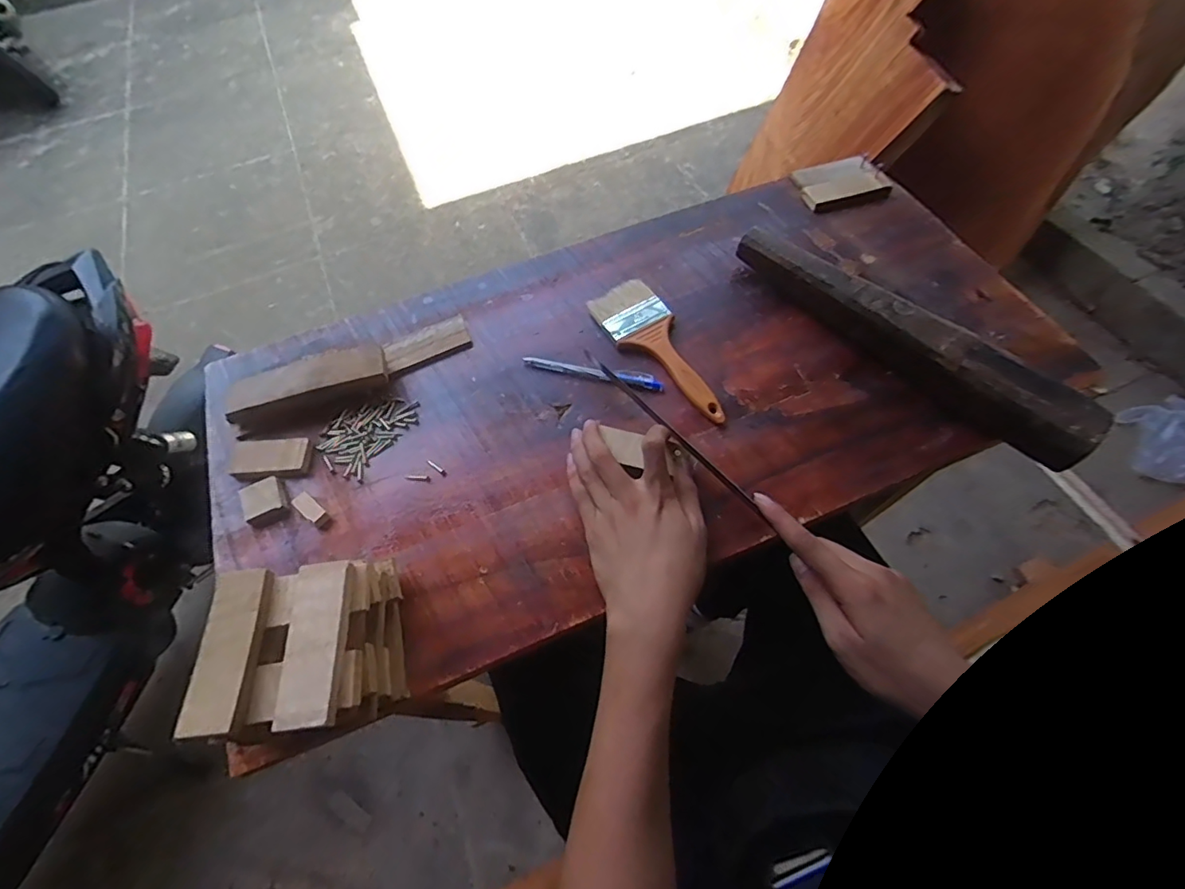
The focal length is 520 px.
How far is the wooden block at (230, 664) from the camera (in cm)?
32.5
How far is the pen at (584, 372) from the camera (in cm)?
50.7
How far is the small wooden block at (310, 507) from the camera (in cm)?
44.8
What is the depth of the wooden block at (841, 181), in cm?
63.0
